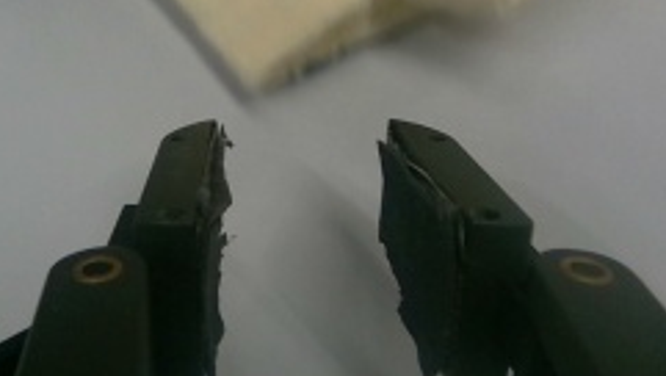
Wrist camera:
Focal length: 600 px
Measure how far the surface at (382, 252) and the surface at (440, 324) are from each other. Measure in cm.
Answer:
5.5
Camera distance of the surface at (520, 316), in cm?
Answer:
7.4
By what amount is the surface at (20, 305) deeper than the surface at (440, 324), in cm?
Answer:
4.7
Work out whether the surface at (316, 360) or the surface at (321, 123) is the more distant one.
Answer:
surface at (321, 123)
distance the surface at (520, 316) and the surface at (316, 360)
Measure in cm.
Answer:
6.2
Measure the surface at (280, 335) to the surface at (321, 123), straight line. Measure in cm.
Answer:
5.2
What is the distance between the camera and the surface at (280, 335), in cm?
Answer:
12.8
